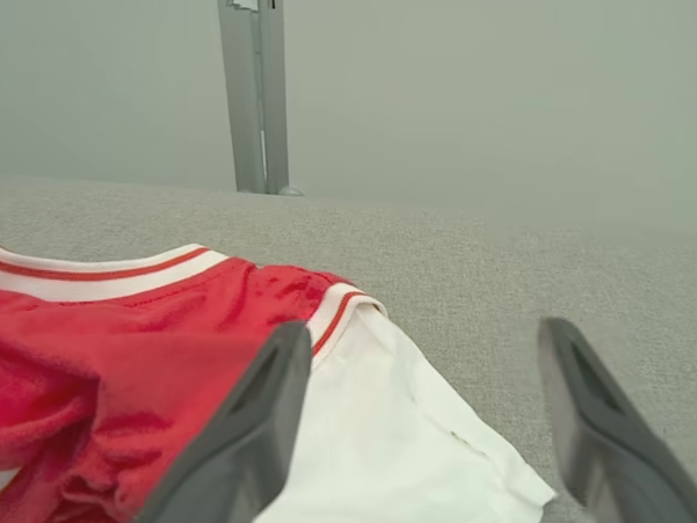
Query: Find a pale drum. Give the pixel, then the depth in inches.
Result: No pale drum in this image
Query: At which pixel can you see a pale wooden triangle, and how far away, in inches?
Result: Not in the image
